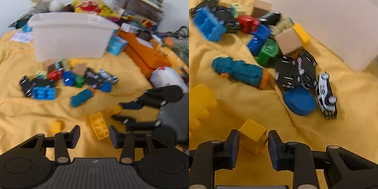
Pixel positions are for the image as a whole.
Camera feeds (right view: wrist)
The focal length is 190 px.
Which one is closer to the lens, the small yellow block at 253,135 or the surface at 245,51, in this image?
A) the small yellow block at 253,135
B) the surface at 245,51
Answer: A) the small yellow block at 253,135
The small yellow block at 253,135 from the surface at 245,51, distance?
A) 27 cm
B) 7 cm
C) 54 cm
D) 13 cm
Answer: D) 13 cm
need distance the surface at 321,106 to the surface at 319,137
A) 4 cm
B) 16 cm
C) 8 cm
Answer: A) 4 cm
Guess how far the surface at 337,154 is from the lens.
A) 16 cm
B) 9 cm
C) 5 cm
Answer: B) 9 cm
